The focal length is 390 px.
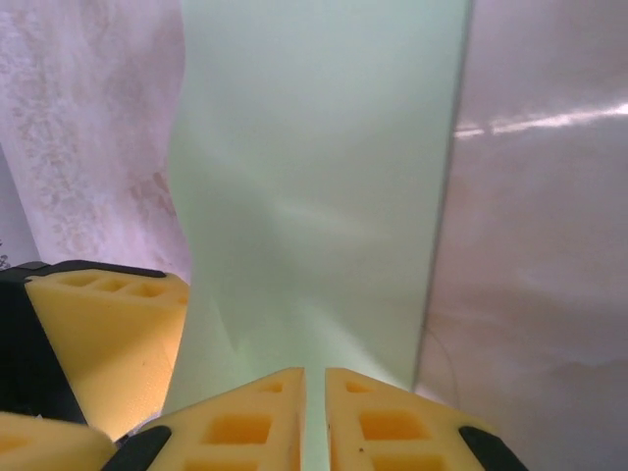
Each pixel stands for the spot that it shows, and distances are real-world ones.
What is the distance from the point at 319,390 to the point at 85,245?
26.5 cm

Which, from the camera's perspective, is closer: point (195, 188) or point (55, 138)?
point (195, 188)

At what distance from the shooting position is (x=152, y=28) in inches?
5.39

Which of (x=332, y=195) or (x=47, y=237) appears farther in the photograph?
(x=47, y=237)

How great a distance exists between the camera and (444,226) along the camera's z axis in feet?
0.253

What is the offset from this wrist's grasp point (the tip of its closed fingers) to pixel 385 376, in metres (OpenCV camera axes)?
(0.018, 0.001, 0.008)

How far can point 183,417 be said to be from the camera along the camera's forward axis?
6.7 cm

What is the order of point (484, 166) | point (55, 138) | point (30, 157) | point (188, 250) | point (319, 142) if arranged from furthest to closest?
point (30, 157) > point (55, 138) > point (188, 250) > point (319, 142) > point (484, 166)

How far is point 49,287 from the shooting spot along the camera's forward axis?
10.7cm

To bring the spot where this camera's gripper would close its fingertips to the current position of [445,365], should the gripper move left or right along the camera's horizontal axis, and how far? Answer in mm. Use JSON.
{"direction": "right", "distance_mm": 29}

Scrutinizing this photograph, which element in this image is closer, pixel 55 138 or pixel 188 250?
pixel 188 250

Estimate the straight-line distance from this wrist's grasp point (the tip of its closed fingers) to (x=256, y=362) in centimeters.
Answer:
5.1

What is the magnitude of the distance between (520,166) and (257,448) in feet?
0.203

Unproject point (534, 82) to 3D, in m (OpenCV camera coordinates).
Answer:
(0.034, -0.024, 0.059)

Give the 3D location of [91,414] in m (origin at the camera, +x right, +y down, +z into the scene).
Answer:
(-0.066, 0.052, 0.113)

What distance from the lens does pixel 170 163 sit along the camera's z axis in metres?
0.156

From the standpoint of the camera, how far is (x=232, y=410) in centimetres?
7.0

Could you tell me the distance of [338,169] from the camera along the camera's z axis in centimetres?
9.3

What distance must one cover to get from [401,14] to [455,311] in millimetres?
59

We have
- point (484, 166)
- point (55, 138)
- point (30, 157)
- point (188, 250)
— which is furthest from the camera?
point (30, 157)

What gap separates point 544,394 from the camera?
0.072m

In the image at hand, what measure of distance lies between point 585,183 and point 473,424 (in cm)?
4.3

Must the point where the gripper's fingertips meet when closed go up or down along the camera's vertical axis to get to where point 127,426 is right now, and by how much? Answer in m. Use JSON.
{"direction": "down", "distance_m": 0.020}

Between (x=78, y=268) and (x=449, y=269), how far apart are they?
0.383ft

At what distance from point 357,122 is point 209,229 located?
8.2 centimetres

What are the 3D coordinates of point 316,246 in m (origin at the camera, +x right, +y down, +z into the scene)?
(0.001, 0.002, 0.106)

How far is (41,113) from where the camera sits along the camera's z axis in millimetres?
289
